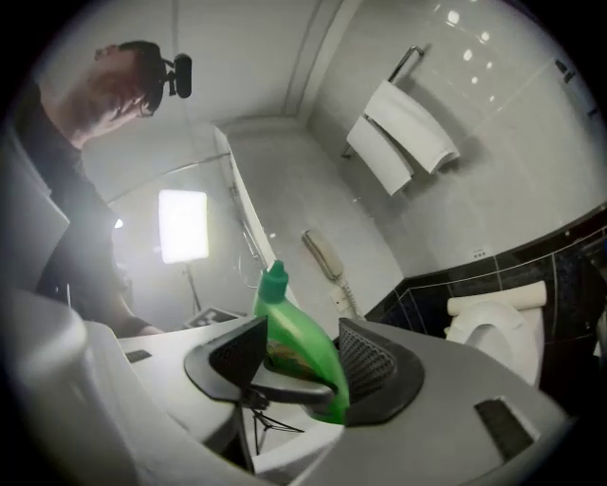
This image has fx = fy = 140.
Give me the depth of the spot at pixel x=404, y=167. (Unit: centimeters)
approx. 42.6 cm
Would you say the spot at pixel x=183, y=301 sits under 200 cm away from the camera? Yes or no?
yes
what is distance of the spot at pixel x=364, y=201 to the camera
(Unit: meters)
approx. 0.764 m
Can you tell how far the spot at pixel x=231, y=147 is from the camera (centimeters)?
approx. 67.2 cm
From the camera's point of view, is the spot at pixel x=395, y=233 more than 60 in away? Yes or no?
no
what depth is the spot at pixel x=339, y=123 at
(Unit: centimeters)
approx. 67.4 cm
